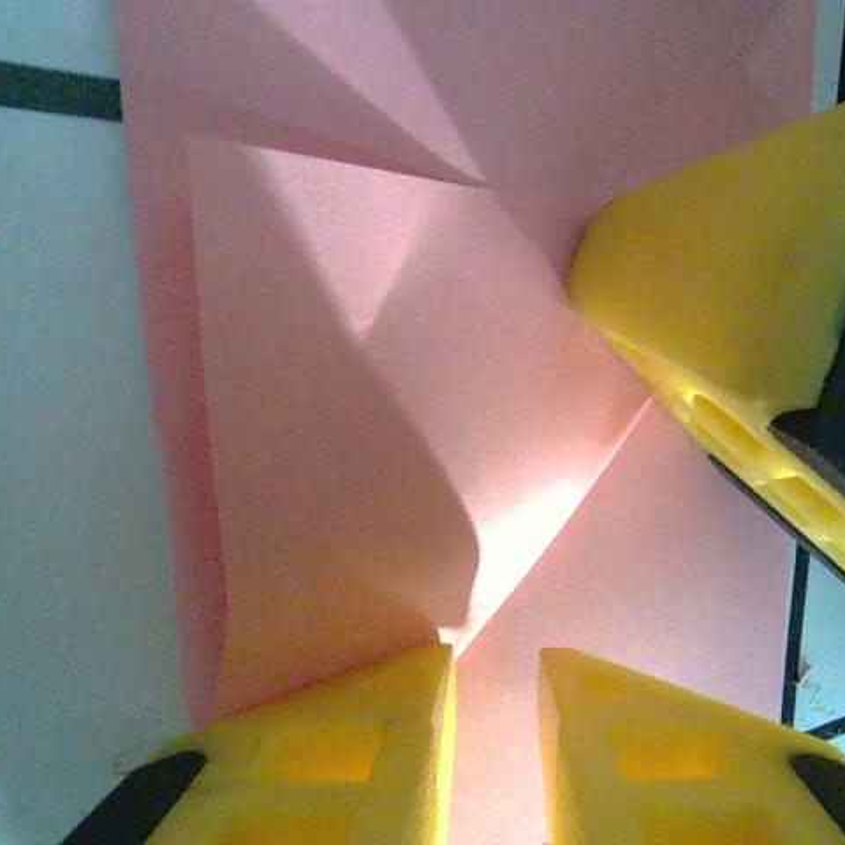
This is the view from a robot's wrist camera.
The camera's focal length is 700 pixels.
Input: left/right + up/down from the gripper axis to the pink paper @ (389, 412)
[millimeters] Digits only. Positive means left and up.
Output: (13, 36)
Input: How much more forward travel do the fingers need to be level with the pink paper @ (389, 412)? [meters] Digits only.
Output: 0.008
